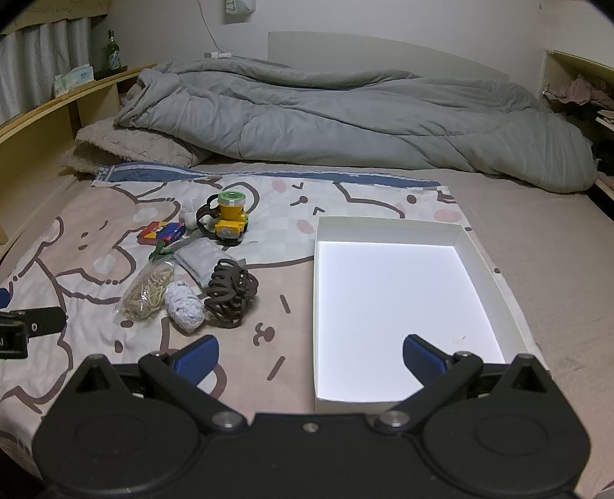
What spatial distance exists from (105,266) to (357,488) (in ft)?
1.859

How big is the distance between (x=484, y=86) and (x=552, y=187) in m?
0.500

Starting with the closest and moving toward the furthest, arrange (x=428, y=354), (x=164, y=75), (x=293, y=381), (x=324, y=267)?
(x=428, y=354) < (x=293, y=381) < (x=324, y=267) < (x=164, y=75)

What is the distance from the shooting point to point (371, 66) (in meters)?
1.015

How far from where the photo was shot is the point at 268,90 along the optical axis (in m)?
0.825

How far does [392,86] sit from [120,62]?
1.348 meters

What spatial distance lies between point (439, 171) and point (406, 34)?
0.750m

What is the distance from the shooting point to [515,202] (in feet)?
2.263

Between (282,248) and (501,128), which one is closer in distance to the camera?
(282,248)

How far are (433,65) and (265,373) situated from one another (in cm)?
136.3

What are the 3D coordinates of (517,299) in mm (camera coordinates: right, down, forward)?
(371, 61, 423)

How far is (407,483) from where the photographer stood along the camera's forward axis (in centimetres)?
3.7

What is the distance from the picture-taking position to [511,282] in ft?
1.495

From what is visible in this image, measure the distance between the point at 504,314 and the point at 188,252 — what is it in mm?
510

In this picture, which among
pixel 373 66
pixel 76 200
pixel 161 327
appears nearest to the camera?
pixel 161 327

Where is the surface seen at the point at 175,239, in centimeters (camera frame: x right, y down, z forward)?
(-26.8, -5.3, 50.8)

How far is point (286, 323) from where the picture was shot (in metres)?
0.376

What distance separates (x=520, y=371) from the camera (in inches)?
2.64

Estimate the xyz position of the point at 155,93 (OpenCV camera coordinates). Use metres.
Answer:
(-0.455, -0.497, 0.617)

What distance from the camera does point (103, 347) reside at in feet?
1.043

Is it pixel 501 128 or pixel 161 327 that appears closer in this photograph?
pixel 161 327

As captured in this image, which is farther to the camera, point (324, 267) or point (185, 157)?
point (185, 157)

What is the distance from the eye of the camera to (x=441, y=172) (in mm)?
777
